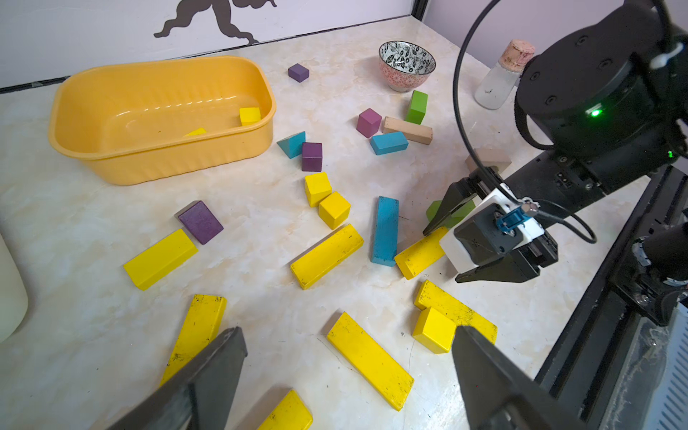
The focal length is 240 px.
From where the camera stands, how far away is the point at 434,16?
2.565ft

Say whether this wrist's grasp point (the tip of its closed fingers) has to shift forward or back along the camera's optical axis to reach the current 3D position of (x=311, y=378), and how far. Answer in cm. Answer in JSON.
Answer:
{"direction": "forward", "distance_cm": 13.9}

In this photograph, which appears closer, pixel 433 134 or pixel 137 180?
pixel 137 180

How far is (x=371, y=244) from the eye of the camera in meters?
0.319

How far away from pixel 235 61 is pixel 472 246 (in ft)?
1.356

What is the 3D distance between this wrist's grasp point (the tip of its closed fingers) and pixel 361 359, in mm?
168

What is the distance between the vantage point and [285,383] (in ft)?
0.751

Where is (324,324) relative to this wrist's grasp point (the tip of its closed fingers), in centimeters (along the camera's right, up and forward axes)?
(-2.4, -7.0, 16.6)

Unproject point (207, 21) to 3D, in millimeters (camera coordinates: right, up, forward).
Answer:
(-286, 353, 490)

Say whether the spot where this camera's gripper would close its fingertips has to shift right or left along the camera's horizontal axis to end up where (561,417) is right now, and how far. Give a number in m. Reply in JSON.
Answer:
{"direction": "right", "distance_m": 0.050}

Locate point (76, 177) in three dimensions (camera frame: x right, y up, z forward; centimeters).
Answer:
(-34.4, 3.4, 30.5)

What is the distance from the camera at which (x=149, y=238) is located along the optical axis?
0.280m

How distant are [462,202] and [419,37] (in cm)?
62.3

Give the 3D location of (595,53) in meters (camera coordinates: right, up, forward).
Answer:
(0.153, 0.088, 0.148)

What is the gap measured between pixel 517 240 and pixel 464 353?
0.129 m

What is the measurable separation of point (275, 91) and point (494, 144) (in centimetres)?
43.5

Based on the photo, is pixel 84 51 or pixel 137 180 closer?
pixel 137 180

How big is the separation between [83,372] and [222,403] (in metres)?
0.242

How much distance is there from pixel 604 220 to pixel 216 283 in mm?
598

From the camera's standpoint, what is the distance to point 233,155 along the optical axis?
0.334 metres

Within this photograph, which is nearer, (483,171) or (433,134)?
(483,171)

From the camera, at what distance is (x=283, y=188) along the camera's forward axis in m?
0.345

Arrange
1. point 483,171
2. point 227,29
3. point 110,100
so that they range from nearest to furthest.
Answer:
point 483,171 → point 110,100 → point 227,29

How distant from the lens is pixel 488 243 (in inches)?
6.73

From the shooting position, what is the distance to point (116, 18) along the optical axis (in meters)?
0.411

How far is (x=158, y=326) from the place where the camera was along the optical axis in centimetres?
23.7

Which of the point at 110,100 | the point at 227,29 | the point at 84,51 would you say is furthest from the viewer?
the point at 227,29
